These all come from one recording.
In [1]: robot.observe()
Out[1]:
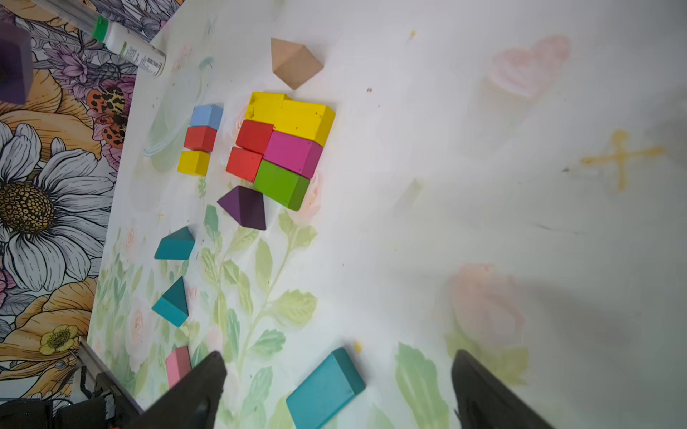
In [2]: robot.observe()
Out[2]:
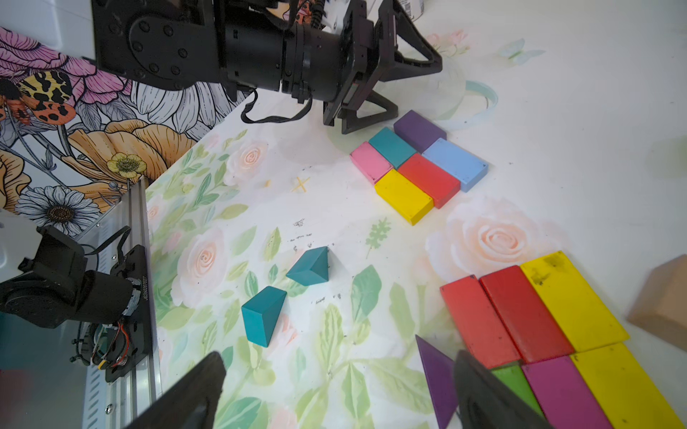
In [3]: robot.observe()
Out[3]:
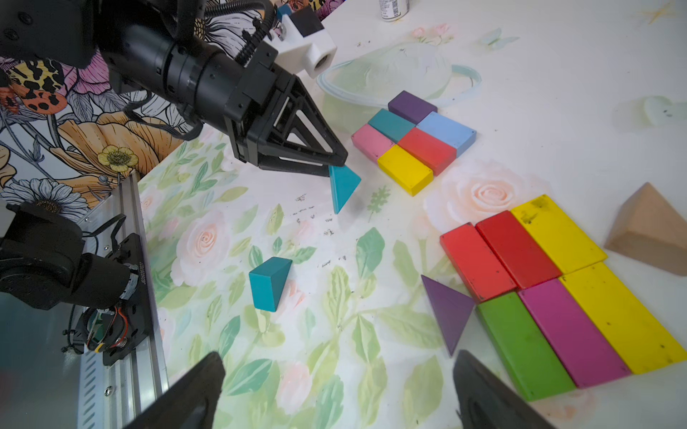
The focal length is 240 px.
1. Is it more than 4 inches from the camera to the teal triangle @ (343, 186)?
Yes.
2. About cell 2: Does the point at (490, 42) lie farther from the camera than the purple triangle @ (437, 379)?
Yes.
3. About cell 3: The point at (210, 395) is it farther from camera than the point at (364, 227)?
No.
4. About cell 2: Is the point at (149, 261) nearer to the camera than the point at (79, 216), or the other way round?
The point at (149, 261) is in front.
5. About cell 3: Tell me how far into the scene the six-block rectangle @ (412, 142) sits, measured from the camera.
Looks like 10.9 inches.
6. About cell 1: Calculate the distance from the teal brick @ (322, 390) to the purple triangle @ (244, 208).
The distance is about 6.5 inches.
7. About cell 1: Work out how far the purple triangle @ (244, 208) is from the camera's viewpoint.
9.5 inches.
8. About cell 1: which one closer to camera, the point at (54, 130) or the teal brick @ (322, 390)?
The teal brick @ (322, 390) is in front.
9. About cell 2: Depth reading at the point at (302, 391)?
Looks like 8.8 inches.
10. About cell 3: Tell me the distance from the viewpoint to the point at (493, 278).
7.4 inches, roughly.
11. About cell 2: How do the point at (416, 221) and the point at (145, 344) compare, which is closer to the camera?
Looks like the point at (416, 221).
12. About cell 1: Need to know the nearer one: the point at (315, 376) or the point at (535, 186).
The point at (535, 186) is nearer.
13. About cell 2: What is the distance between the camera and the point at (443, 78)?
Somewhere near 12.8 inches.
